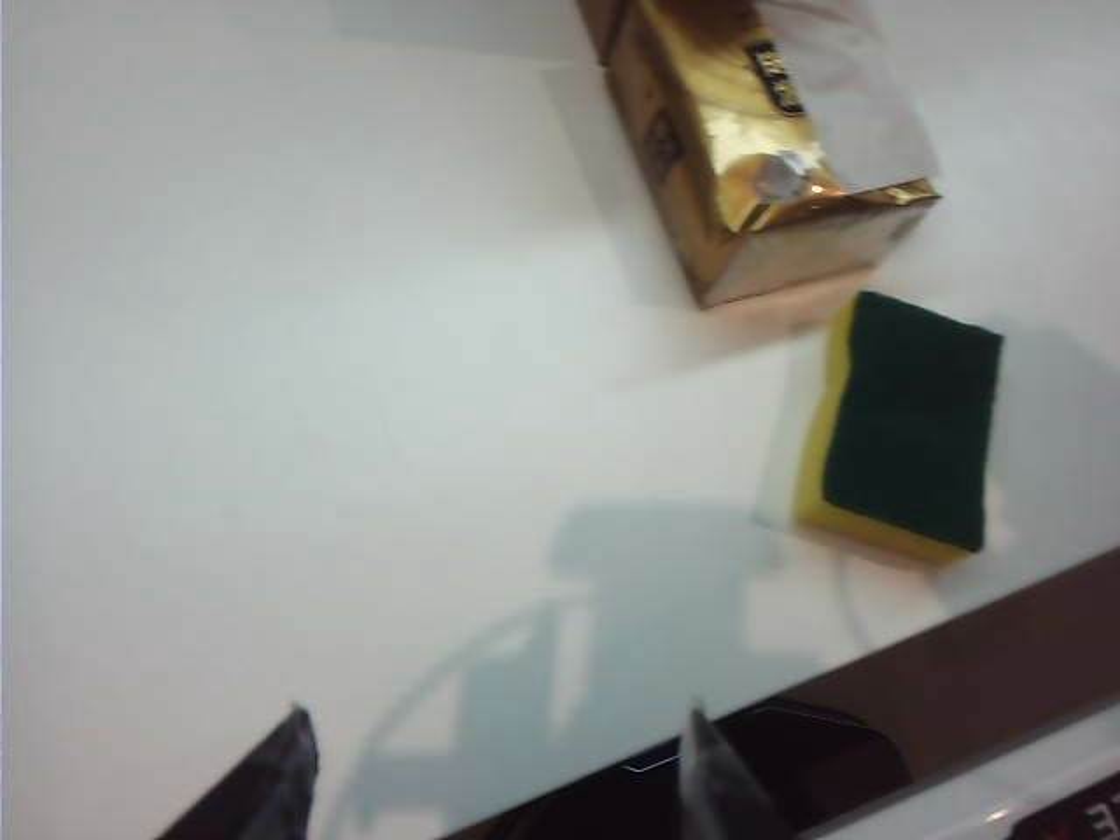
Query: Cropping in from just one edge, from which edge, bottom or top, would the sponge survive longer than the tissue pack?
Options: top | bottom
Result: top
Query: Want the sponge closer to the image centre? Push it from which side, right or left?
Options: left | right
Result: right
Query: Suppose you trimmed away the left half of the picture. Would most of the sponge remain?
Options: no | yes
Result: yes
